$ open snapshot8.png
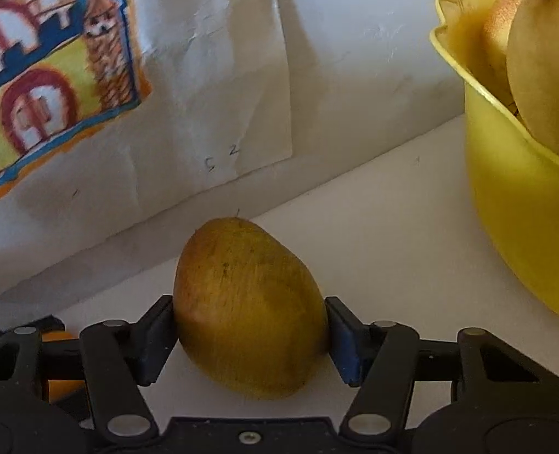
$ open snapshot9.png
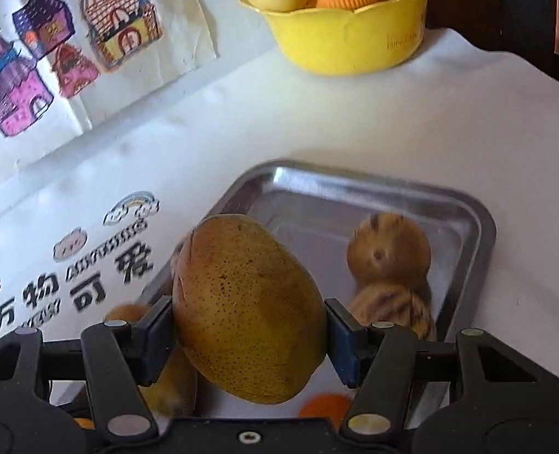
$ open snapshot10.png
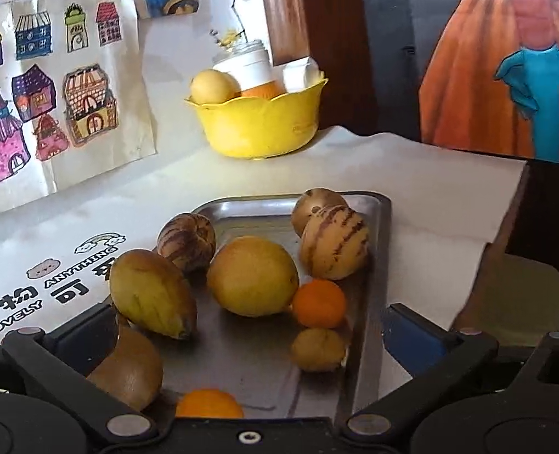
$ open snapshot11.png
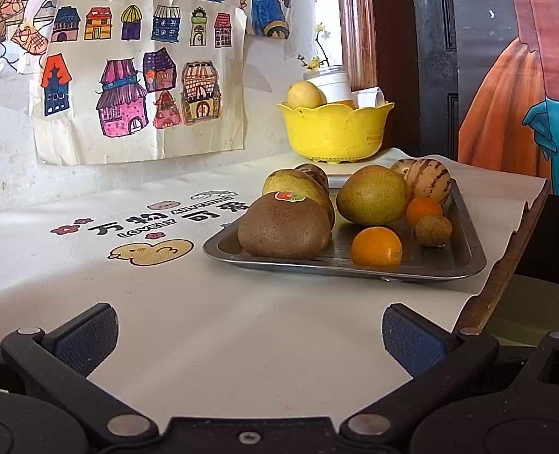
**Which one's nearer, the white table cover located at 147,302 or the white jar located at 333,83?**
The white table cover is the nearer one.

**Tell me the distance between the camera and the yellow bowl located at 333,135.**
65.4 centimeters, roughly.

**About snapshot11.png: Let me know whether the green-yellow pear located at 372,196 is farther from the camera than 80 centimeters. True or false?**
False.

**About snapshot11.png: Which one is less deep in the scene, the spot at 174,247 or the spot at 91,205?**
The spot at 174,247 is nearer the lens.

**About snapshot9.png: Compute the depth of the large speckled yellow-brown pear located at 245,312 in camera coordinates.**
Around 11.0 centimeters.

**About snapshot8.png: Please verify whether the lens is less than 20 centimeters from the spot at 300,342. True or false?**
True.

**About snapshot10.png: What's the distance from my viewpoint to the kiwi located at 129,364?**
Around 19.3 centimeters.

